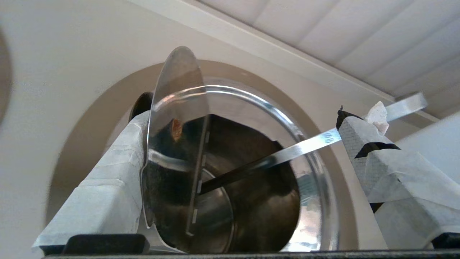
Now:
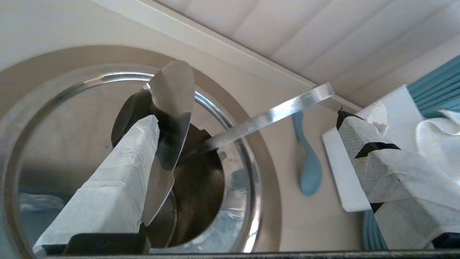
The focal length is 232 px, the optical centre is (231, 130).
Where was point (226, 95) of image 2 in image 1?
[294, 106]
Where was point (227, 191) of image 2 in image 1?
[304, 208]
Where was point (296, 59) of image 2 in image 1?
[363, 66]
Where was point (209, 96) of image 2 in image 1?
[279, 108]
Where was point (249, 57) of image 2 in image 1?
[315, 66]
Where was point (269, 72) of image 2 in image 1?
[334, 81]
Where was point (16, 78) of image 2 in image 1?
[114, 95]
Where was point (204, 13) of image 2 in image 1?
[272, 23]
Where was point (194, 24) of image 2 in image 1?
[262, 35]
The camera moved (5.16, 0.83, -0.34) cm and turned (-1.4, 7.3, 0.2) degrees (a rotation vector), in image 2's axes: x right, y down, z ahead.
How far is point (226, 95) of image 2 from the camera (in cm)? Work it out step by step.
Same point in image 1: (294, 106)
Lens distortion: small
Corrected for the turn = (294, 106) rotated by (1.4, -7.3, -0.2) degrees = (263, 101)
Parallax in x = 263 - 226 = 37 px
Pixels from centre = 263 - 231 = 32 px
Depth = (focal length * move right - pixels from centre * move ahead) / parallax = (232 * 5.16 - 32 * (-0.34)) / 37 = (1197.12 - (-10.88)) / 37 = 1208 / 37 = 32.6 cm
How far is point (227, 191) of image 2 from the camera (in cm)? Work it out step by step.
Same point in image 1: (304, 208)
Lens distortion: small
Corrected for the turn = (304, 208) rotated by (1.4, -7.3, -0.2) degrees = (272, 199)
Parallax in x = 272 - 227 = 45 px
Pixels from centre = 272 - 231 = 41 px
Depth = (focal length * move right - pixels from centre * move ahead) / parallax = (232 * 5.16 - 41 * (-0.34)) / 45 = (1197.12 - (-13.94)) / 45 = 1211.06 / 45 = 26.9 cm
